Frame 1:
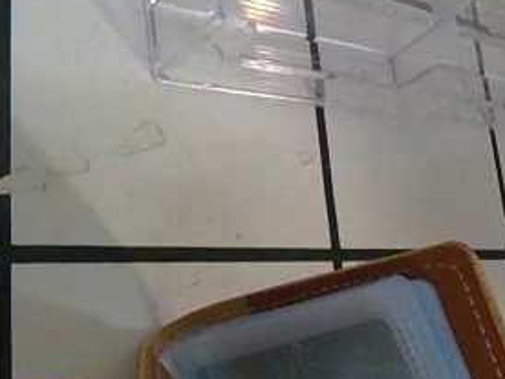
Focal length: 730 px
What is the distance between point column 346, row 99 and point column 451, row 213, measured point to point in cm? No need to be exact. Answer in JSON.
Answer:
{"result_cm": 6}
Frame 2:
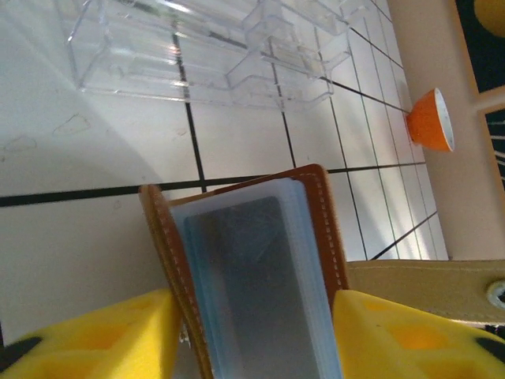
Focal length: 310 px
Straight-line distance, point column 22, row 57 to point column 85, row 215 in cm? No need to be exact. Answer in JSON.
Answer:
{"result_cm": 7}
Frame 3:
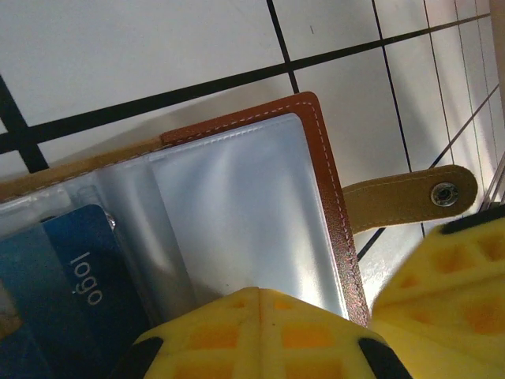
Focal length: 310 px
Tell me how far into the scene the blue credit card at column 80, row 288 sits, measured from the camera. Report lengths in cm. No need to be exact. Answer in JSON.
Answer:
{"result_cm": 6}
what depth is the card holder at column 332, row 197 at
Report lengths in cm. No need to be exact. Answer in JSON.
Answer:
{"result_cm": 11}
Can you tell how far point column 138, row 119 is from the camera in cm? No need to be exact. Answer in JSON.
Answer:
{"result_cm": 9}
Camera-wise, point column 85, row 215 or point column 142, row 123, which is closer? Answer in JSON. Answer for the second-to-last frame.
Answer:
{"result": "point column 85, row 215"}
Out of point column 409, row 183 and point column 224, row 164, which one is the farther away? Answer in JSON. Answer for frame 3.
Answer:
{"result": "point column 409, row 183"}
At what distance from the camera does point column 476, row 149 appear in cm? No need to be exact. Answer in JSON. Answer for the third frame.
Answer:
{"result_cm": 35}
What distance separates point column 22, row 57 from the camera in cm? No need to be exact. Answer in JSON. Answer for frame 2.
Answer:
{"result_cm": 12}
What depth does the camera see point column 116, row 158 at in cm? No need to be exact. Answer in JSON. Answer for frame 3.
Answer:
{"result_cm": 8}
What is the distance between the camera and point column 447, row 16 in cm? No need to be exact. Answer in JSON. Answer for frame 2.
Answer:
{"result_cm": 62}
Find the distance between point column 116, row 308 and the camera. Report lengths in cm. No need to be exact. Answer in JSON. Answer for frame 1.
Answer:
{"result_cm": 17}
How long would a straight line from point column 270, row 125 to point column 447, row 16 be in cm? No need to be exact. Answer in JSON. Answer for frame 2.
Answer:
{"result_cm": 62}
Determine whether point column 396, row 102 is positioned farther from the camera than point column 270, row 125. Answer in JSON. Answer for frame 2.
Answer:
{"result": true}
